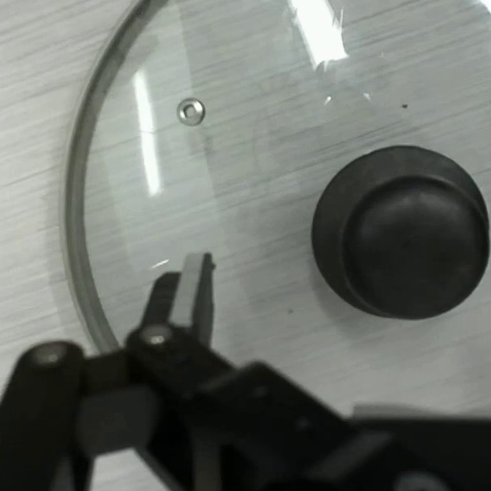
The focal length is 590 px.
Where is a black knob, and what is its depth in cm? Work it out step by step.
Location: (400, 217)
Edges: (396, 317), (405, 146)
Span in the image = sqrt((405 - 396)**2 + (317 - 146)**2) = 171 px
True span ~ 5.6 cm
Depth = focal length * true span / span in the image = 590 * 5.6 / 171 = 19.3 cm
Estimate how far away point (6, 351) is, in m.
0.26
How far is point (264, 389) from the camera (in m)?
0.09
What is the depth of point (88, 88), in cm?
23.1
